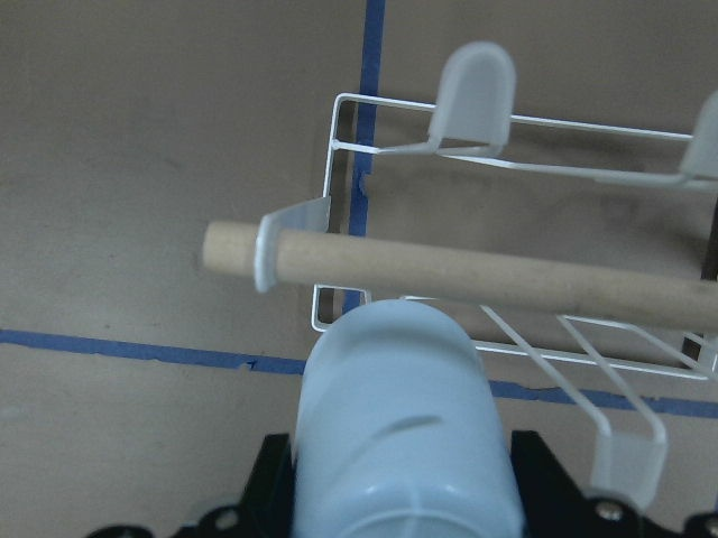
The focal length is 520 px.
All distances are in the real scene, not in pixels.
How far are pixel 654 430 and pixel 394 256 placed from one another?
0.27 m

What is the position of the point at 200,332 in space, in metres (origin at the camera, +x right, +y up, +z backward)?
(-0.097, -0.038, -0.315)

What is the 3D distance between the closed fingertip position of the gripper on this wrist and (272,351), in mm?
169

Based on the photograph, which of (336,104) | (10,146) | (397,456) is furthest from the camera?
(10,146)

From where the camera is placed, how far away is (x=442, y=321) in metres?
0.17

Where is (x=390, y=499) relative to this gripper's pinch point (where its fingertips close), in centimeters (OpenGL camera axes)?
(-0.6, 1.0, 5.2)

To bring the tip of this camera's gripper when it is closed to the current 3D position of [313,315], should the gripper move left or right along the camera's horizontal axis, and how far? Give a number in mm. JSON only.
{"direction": "left", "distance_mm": 39}

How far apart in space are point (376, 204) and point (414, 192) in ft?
0.07

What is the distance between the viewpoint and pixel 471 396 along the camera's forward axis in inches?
5.50

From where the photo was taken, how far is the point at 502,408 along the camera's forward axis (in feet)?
1.03

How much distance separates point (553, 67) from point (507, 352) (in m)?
0.16

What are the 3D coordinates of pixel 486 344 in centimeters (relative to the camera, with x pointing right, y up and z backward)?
(7.3, -4.4, -30.5)

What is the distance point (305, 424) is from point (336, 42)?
0.22m

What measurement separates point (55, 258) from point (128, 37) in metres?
0.14

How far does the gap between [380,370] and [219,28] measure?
23.3cm

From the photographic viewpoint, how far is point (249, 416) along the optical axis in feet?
1.06

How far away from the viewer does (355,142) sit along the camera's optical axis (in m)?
0.29

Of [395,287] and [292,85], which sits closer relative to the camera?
[395,287]

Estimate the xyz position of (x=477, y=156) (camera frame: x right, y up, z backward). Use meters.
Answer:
(0.065, 0.063, -0.290)

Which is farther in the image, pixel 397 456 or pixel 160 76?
pixel 160 76

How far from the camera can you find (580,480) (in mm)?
318

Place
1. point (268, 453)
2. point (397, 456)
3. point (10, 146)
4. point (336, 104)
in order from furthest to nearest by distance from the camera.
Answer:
point (10, 146) → point (336, 104) → point (268, 453) → point (397, 456)

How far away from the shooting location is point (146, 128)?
29.8 cm

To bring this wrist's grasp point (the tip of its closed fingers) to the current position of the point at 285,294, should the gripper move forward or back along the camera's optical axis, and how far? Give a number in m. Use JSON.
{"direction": "forward", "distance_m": 0.149}

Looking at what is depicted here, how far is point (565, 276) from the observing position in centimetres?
12.7

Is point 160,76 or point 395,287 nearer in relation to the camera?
point 395,287

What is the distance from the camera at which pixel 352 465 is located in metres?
0.12
